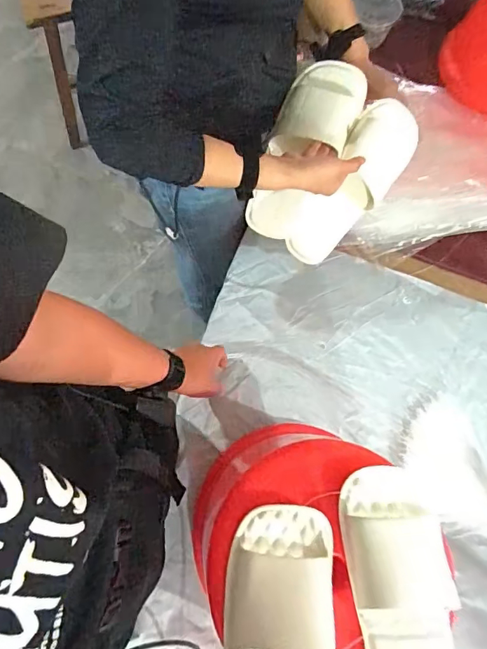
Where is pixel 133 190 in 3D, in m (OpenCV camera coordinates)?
(-0.385, -0.473, 1.503)

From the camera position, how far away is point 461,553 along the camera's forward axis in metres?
0.715

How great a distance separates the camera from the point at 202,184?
53.3cm

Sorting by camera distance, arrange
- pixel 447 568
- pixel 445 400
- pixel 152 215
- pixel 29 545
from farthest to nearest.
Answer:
pixel 152 215 → pixel 445 400 → pixel 447 568 → pixel 29 545

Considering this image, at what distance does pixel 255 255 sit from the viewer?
2.719 ft

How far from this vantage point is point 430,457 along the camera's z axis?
0.732 meters

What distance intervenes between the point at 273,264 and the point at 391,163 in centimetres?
26.5

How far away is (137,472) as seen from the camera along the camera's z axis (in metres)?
0.468

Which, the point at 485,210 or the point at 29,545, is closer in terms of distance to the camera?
the point at 29,545

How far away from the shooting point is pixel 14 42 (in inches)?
63.99

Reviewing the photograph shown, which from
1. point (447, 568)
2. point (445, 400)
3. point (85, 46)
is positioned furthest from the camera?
point (445, 400)

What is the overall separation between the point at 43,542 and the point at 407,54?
1198 mm

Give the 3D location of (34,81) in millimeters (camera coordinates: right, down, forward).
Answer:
(-802, -938, 1595)

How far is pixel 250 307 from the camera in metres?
0.800

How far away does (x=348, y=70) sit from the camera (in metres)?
0.644

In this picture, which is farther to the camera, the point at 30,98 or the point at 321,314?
the point at 30,98

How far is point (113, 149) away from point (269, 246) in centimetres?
40.1

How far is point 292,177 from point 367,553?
415 millimetres

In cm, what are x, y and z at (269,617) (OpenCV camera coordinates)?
(2.2, 25.2, 42.1)

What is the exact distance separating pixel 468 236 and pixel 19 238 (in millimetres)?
786

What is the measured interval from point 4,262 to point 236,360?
508 mm

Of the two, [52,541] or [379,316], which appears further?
[379,316]

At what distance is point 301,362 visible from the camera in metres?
0.779
